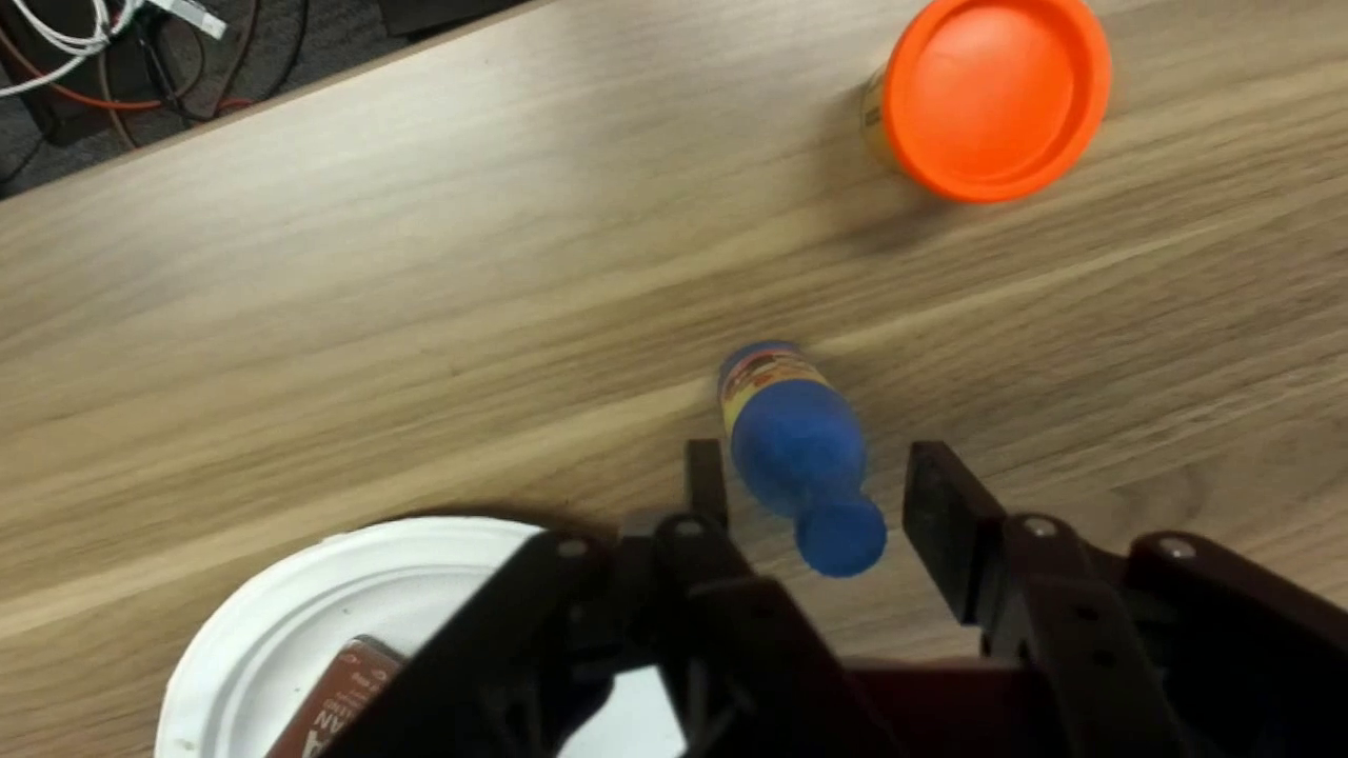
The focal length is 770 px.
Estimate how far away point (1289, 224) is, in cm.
24.3
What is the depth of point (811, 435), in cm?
17.5
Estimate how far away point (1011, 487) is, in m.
0.26
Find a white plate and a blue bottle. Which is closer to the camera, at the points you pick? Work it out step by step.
White plate: pixel (385, 577), depth ≈ 25.1 cm
Blue bottle: pixel (793, 427), depth ≈ 17.8 cm
Compare the depths: 17.8 < 25.1
Closer to the camera: blue bottle
